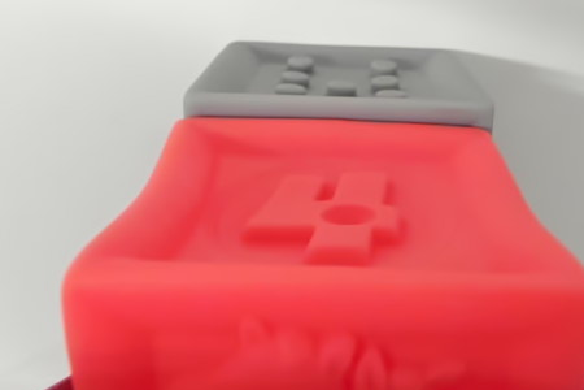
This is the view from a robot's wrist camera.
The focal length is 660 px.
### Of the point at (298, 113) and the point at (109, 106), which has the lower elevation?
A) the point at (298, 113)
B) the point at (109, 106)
B)

